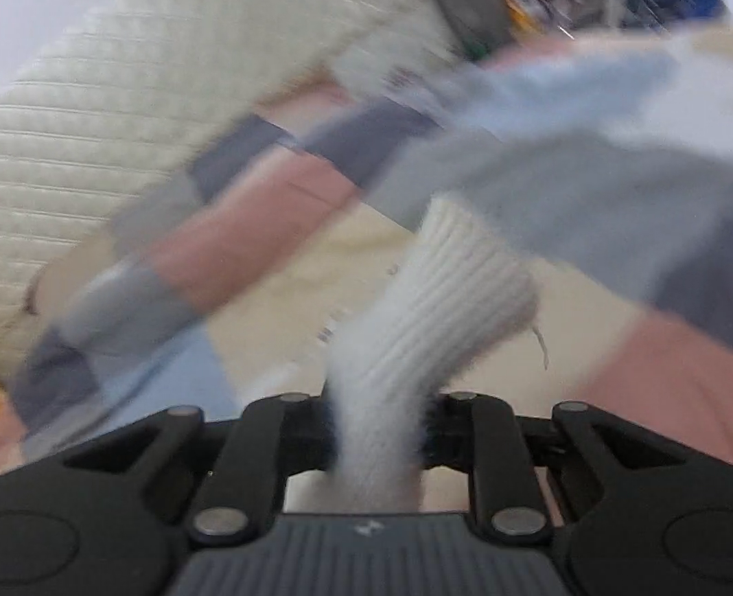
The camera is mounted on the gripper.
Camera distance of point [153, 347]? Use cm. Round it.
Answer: roughly 60 cm
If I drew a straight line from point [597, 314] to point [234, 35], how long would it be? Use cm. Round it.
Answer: roughly 85 cm
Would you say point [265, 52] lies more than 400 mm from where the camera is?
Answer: yes
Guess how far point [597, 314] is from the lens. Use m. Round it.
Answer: roughly 0.28 m
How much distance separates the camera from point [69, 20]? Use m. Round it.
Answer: roughly 0.81 m
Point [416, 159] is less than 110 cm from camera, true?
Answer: yes
